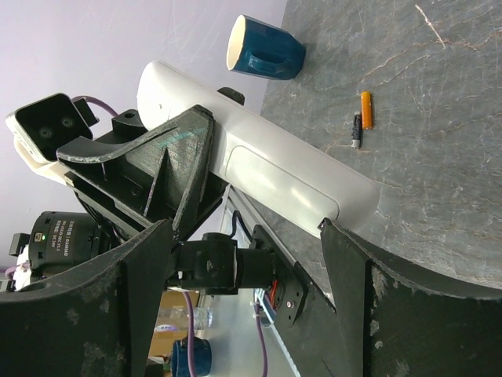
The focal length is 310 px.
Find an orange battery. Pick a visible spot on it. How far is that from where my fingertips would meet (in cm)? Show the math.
Where the fingertips would meet: at (244, 226), depth ≈ 14.9 cm
Orange battery: at (366, 111), depth ≈ 33.9 cm
Forward = object depth - fingertip depth = 33.9 - 14.9 = 19.0 cm
Right of the fingertips ≈ 13.2 cm
Down from the fingertips ≈ -10.4 cm
Distance = √(forward² + right² + down²) = √(19.0² + 13.2² + (-10.4)²) = 25.4 cm
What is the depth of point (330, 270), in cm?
13.3
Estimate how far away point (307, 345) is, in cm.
39.4
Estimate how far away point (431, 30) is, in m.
0.282
